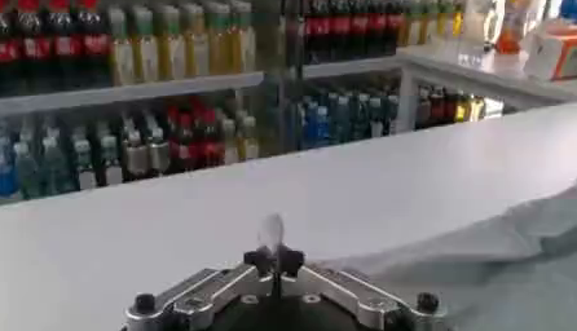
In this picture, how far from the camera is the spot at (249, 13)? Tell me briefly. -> 1.218 meters or so.
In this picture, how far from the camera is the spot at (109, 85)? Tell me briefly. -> 1.119 meters or so.
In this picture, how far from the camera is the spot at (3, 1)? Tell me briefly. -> 1.026 meters or so.
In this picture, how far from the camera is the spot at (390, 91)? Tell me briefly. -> 1.642 meters or so.
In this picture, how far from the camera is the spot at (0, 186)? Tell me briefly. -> 1.058 meters or so.
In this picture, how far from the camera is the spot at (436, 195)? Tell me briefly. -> 0.466 meters or so.
